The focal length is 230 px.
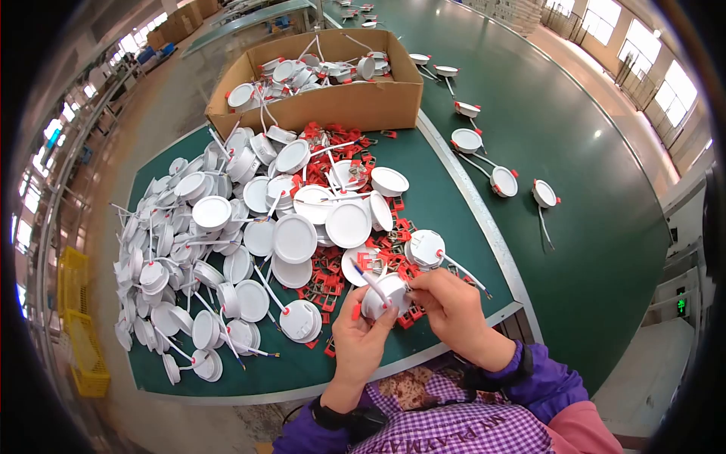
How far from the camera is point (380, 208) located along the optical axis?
39.2 cm

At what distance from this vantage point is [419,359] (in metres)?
0.326

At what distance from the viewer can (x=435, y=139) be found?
0.502 meters

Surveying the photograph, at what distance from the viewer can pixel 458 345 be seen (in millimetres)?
222

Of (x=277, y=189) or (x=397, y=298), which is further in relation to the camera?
(x=277, y=189)

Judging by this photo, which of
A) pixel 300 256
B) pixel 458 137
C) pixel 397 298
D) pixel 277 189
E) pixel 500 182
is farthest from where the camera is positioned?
pixel 458 137

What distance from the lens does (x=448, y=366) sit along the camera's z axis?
0.363m

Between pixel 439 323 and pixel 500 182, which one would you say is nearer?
pixel 439 323

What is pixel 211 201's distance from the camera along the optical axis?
33.2cm

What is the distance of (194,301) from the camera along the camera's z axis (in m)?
0.327

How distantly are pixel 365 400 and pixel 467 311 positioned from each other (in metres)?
0.270

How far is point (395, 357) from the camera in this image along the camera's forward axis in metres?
0.326

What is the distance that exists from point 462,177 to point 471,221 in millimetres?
104

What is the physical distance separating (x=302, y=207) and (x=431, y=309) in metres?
0.238

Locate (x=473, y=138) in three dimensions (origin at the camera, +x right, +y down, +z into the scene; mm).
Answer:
(246, -199, 476)

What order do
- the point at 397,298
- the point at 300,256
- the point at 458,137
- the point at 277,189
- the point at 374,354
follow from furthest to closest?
1. the point at 458,137
2. the point at 277,189
3. the point at 300,256
4. the point at 397,298
5. the point at 374,354

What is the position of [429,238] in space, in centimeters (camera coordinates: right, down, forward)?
(10.4, 2.6, 38.1)

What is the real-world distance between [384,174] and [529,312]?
39.6cm

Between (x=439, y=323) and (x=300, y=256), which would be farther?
(x=300, y=256)

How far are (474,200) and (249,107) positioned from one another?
563 mm

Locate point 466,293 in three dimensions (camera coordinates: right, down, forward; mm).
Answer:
(103, 73, 219)

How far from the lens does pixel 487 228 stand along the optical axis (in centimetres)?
41.6

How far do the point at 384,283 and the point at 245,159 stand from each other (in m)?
0.312
